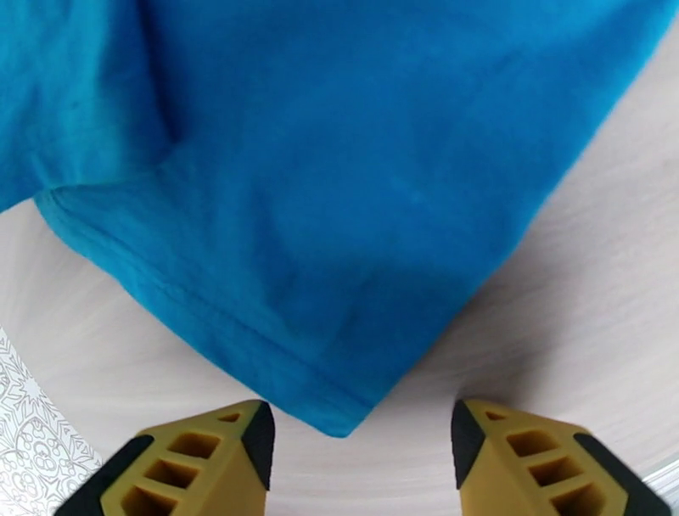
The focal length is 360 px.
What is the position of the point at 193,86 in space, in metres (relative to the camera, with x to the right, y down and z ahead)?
(-0.035, -0.036, 0.066)

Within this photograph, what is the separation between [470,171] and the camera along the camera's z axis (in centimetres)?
6.2

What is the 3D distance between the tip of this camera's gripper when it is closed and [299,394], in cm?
2.0

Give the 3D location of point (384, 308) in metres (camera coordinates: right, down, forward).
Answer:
(0.007, 0.013, 0.079)

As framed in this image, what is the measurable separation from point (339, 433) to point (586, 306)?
0.264 feet

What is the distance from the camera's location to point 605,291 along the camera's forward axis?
66 millimetres

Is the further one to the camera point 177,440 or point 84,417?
point 84,417

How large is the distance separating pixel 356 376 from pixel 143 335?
80mm

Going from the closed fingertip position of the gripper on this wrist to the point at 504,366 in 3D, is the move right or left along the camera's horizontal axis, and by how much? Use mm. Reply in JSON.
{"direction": "right", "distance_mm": 37}

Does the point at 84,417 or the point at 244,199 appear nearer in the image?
the point at 244,199

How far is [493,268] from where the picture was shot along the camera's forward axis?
70 millimetres

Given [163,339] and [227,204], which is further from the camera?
[163,339]

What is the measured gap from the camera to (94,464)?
0.302 metres

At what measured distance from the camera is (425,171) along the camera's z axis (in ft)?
0.211

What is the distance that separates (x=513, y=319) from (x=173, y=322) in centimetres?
9.3

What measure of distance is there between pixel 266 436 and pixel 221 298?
4.0 centimetres

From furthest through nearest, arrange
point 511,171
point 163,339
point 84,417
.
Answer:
point 84,417 > point 163,339 > point 511,171

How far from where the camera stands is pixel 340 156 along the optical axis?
2.63 inches

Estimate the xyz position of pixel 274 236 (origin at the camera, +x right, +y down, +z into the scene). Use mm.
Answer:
(-17, -3, 77)

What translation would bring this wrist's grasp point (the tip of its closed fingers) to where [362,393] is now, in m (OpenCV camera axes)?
(0.001, -0.009, 0.002)

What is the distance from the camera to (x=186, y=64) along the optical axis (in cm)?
6.4

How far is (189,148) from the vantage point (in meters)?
0.073

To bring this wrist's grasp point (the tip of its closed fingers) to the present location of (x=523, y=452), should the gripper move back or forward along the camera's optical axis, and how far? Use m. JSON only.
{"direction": "back", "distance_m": 0.020}

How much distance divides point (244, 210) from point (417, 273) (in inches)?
1.55

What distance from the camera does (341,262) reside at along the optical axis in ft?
0.248

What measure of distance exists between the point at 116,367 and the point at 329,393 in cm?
10.9

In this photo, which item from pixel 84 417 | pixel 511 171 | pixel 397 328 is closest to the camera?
pixel 511 171
